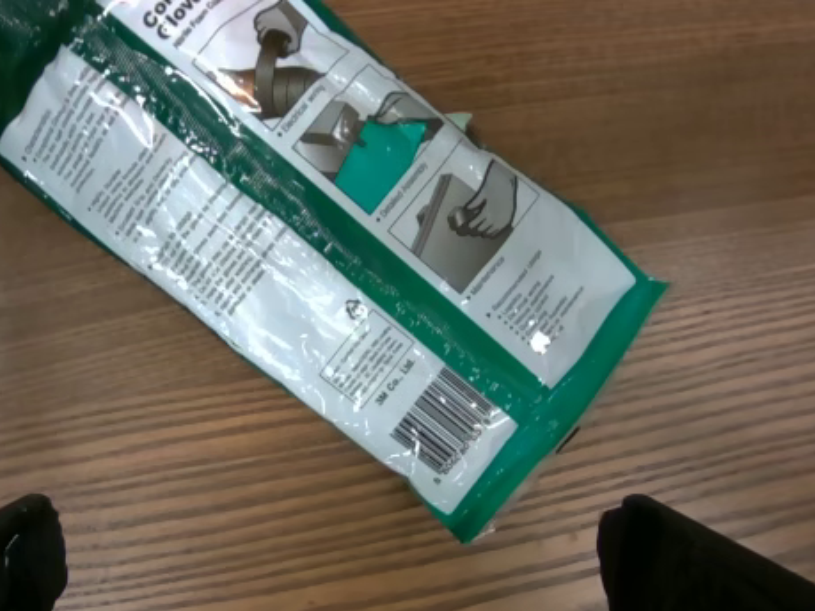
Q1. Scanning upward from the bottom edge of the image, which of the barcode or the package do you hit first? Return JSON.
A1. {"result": "the barcode"}

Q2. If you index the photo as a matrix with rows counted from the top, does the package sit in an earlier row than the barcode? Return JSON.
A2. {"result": "yes"}

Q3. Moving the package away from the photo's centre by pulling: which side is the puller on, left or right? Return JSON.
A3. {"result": "left"}

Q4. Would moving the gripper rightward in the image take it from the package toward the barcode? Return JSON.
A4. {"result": "yes"}

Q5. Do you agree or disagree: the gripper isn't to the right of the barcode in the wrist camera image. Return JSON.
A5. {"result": "agree"}

